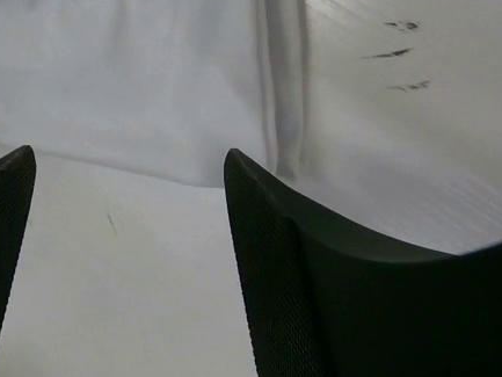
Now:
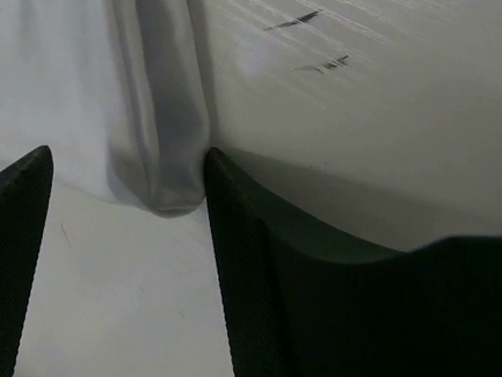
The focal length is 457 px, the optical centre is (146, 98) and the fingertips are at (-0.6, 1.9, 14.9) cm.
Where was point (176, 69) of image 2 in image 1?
[284, 83]
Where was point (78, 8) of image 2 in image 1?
[204, 27]
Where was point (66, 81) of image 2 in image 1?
[164, 86]
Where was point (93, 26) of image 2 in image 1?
[227, 42]
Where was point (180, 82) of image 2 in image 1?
[286, 93]
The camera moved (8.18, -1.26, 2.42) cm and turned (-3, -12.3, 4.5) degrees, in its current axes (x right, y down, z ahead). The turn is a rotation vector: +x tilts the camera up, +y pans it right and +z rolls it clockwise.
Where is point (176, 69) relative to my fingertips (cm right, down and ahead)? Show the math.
In image 1: (284, 83)
Lens distortion: small
Corrected for the turn = (284, 83) rotated by (3, 12.3, -4.5) degrees = (398, 40)
Parallax in x = 398 - 176 = 222 px
Pixels from centre = 398 - 146 = 252 px
Depth = (focal length × move right - pixels from centre × move ahead) / parallax = (457 × 8.18 - 252 × 2.42) / 222 = (3738.26 - 609.84) / 222 = 3128.42 / 222 = 14.1 cm
Right of the camera = (x - centre x) × depth / focal length = (176 - 146) × 14.1 / 457 = 0.9 cm
Down from the camera = (y - centre y) × depth / focal length = (69 - 98) × 14.1 / 457 = -0.9 cm
Offset = (right, down, depth) - fingertips = (0.9, -0.9, 14.1) - (-0.6, 1.9, 14.9) = (1.5, -2.8, -0.8) cm
Would closing now pinch that exact spot? no
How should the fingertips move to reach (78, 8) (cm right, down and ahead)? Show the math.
In image 1: (204, 27)
Lens distortion: small
Corrected for the turn = (204, 27) rotated by (3, 12.3, -4.5) degrees = (302, -11)
Parallax in x = 302 - 78 = 224 px
Pixels from centre = 302 - 146 = 156 px
Depth = (focal length × move right - pixels from centre × move ahead) / parallax = (457 × 8.18 - 156 × 2.42) / 224 = (3738.26 - 377.52) / 224 = 3360.74 / 224 = 15.0 cm
Right of the camera = (x - centre x) × depth / focal length = (78 - 146) × 15.0 / 457 = -2.2 cm
Down from the camera = (y - centre y) × depth / focal length = (8 - 98) × 15.0 / 457 = -3.0 cm
Offset = (right, down, depth) - fingertips = (-2.2, -3.0, 15.0) - (-0.6, 1.9, 14.9) = (-1.6, -4.9, 0.1) cm
Would closing now pinch that exact spot? no
